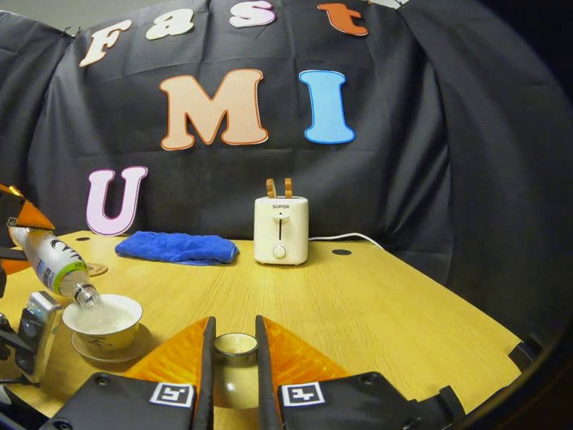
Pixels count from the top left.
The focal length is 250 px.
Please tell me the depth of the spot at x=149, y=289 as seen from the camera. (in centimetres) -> 38.6 centimetres from the camera.
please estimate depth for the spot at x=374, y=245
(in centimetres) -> It's roughly 84.2 centimetres from the lens.
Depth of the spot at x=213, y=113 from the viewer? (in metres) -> Roughly 0.776 metres from the viewpoint.
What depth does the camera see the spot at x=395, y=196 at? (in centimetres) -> 86.4 centimetres from the camera.
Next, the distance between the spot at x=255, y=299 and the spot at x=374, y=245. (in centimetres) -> Around 58.4 centimetres, point to point.
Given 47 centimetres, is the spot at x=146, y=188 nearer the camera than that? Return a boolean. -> false
